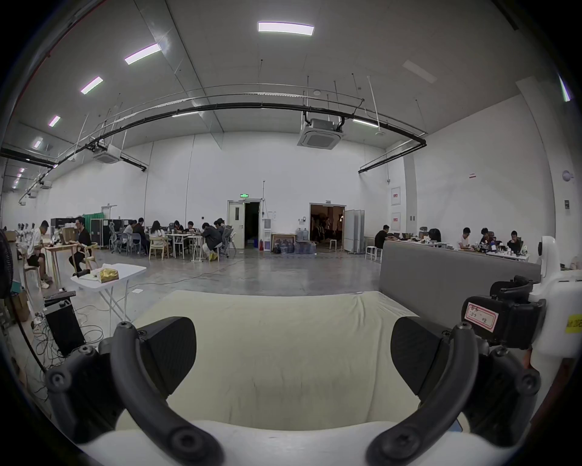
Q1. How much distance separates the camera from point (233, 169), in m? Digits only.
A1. 6.64

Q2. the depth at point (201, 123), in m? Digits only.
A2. 5.47

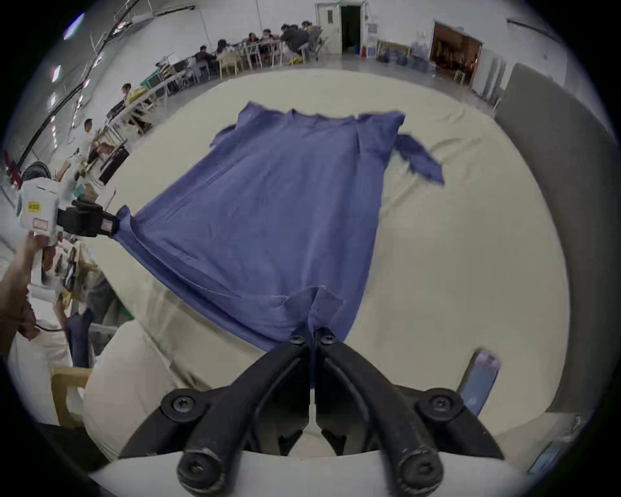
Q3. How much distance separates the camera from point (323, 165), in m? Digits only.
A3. 0.27

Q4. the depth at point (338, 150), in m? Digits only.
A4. 0.29

